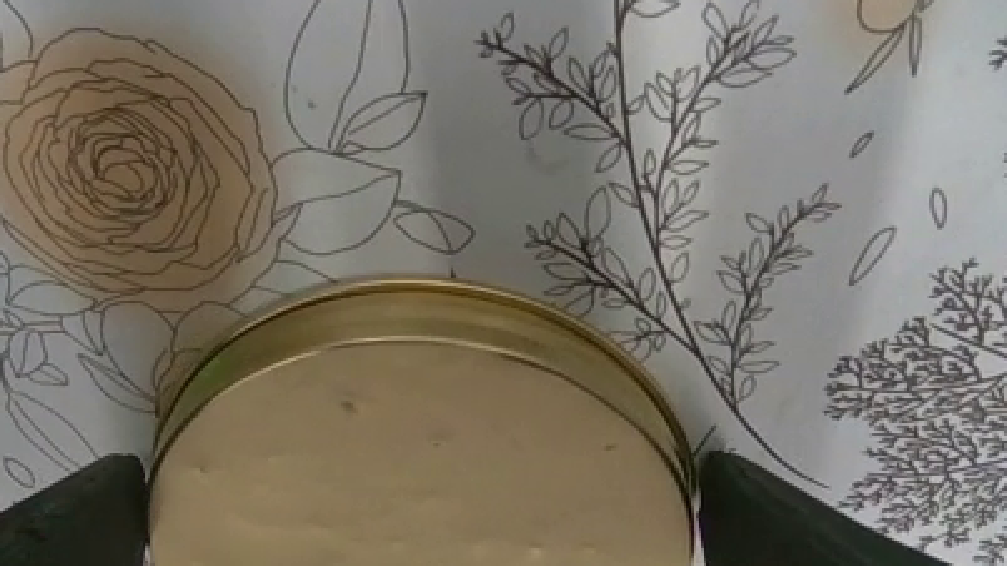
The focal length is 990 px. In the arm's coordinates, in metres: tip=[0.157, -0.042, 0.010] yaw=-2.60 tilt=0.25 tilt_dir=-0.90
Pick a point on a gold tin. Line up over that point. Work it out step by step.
Gold tin: pixel (422, 487)
Spot straight below the gripper: (422, 475)
Error right in the image: about 0.000 m
Error up in the image: about 0.006 m
Image right, in the arm's axes = (cos(yaw), sin(yaw)) = (cos(-2.60), sin(-2.60)) = (-0.857, -0.516)
Image up, in the arm's axes = (-sin(yaw), cos(yaw)) = (0.516, -0.857)
Move = error right * image right + error up * image up = 0.000 * (-0.857, -0.516) + 0.006 * (0.516, -0.857) = (0.003, -0.005) m
Goal = tip + move = (0.157, -0.042) + (0.003, -0.005) = (0.160, -0.047) m
Distance to move = sqrt(0.003^2 + (-0.005)^2) = 0.006 m
Lined up already (within 0.02 m)? 0.006 < 0.02, so yes
